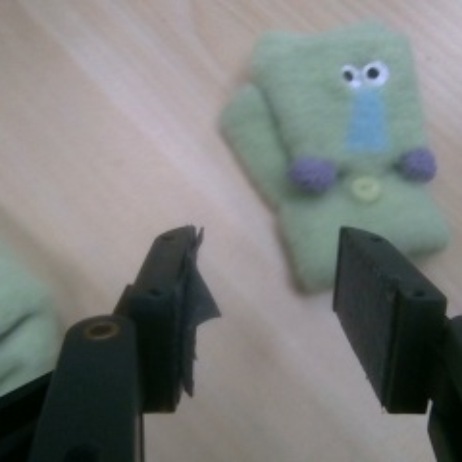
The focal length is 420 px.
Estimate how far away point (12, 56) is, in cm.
18.9
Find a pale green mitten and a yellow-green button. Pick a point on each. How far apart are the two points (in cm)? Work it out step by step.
Pale green mitten: at (324, 120), depth ≈ 16.2 cm
Yellow-green button: at (366, 189), depth ≈ 15.9 cm
Difference in the image plane ≈ 3.1 cm
Depth difference = 16.2 − 15.9 = 0.3 cm
Total distance = √(difference in the image plane² + depth difference²) = √(3.1² + 0.3²) = 3.1 cm
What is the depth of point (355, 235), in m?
0.095
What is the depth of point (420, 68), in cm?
20.1
